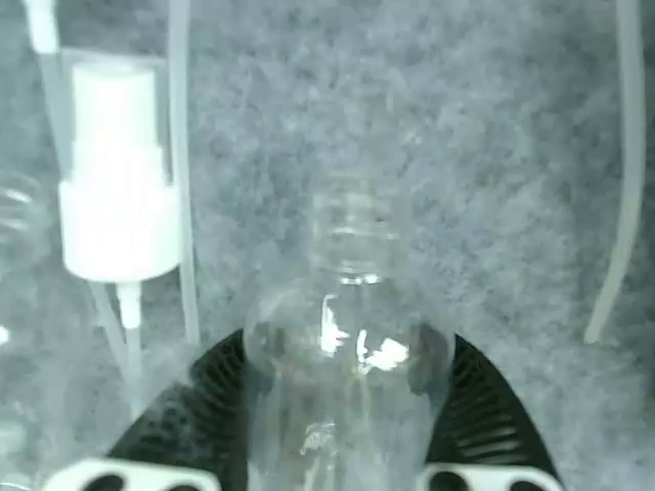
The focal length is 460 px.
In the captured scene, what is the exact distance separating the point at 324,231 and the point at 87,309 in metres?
0.066

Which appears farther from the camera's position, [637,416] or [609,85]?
[637,416]

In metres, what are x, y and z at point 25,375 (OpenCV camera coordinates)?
(-0.088, 0.036, 0.128)

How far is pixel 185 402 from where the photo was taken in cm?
9.0

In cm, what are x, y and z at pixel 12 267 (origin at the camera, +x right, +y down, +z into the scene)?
(-8.1, 0.5, 11.5)

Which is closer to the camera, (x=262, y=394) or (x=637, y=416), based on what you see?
(x=262, y=394)

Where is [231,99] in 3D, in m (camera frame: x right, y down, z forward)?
(-0.022, -0.030, 0.096)

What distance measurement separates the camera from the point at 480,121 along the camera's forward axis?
0.096 metres

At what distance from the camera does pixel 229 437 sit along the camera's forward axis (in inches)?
3.34

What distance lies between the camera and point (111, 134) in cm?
8.5

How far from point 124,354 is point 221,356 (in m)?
0.037

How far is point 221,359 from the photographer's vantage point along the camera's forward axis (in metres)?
0.103

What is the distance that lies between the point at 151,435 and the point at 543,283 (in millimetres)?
90

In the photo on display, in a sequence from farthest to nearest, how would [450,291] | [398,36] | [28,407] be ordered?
1. [28,407]
2. [450,291]
3. [398,36]

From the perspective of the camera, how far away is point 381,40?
9.1 cm

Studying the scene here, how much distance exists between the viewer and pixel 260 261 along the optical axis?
110 millimetres

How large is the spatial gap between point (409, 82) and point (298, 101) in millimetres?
23

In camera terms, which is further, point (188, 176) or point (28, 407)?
point (28, 407)

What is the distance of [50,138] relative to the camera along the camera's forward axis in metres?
0.101

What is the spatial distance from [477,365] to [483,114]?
5.5 centimetres

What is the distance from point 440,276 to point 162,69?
0.249 feet

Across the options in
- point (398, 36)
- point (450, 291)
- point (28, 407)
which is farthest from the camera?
point (28, 407)

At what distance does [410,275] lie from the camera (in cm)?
10.8
